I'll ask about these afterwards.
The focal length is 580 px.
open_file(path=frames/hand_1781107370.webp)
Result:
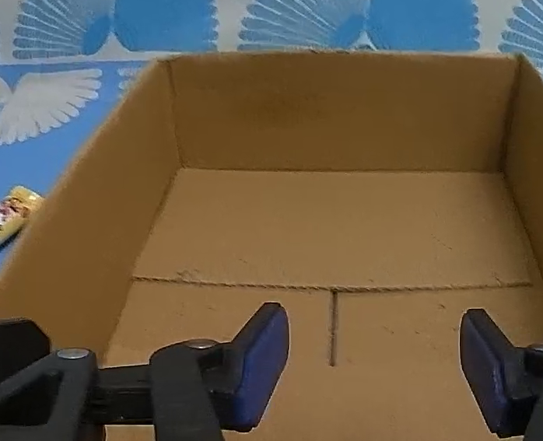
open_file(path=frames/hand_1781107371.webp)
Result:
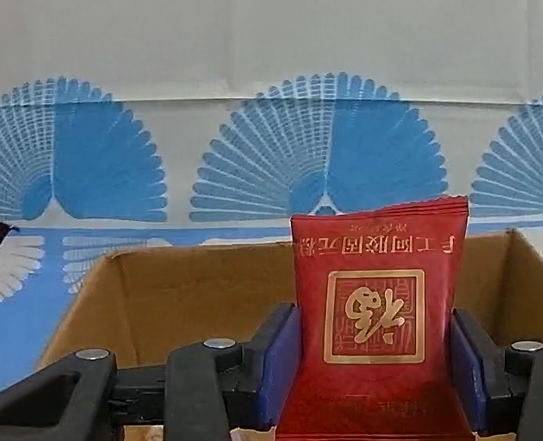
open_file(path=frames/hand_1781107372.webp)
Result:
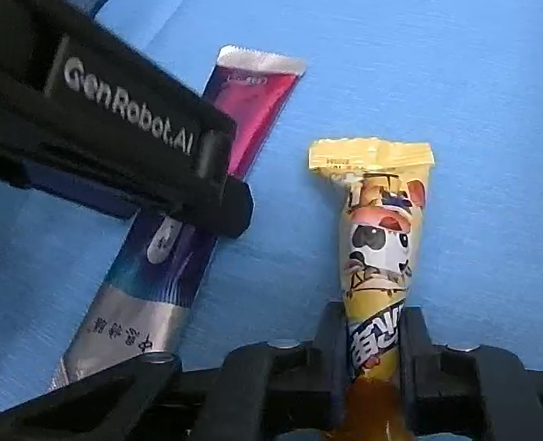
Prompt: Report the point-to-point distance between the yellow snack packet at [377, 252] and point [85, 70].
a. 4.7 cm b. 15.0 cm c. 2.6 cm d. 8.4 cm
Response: d

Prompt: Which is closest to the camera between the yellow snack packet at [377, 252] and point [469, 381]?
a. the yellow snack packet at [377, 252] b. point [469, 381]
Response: b

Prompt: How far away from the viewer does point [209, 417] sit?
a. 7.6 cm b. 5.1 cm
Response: a

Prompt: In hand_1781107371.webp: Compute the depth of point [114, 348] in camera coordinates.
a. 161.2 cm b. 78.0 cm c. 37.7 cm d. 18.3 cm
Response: c

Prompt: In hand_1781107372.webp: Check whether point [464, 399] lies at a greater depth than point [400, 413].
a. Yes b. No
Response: b

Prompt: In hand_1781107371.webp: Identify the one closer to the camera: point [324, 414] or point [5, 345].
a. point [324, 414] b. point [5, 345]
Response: a

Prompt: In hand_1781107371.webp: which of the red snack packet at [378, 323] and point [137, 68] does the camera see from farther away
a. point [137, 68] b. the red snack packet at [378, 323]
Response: a

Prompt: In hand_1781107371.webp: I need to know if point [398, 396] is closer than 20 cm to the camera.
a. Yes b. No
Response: a

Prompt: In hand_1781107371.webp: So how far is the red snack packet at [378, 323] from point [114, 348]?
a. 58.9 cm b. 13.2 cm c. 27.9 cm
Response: c

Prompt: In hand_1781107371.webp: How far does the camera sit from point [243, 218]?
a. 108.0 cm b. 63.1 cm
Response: b

